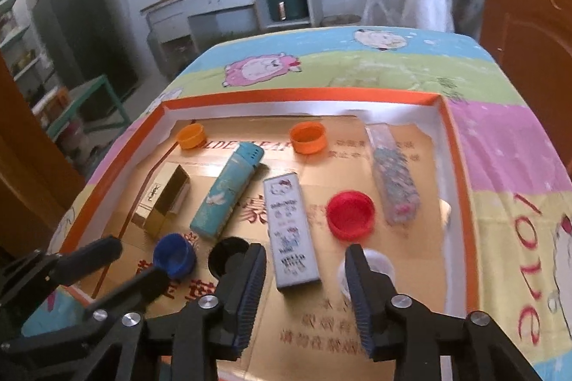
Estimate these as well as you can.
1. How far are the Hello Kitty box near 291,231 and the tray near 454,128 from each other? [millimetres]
Straight line: 135 mm.
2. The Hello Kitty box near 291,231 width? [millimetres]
25 mm wide.
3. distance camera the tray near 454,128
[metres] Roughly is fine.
Approximately 0.17 m.
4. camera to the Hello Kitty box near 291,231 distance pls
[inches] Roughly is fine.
Estimated at 6 in.
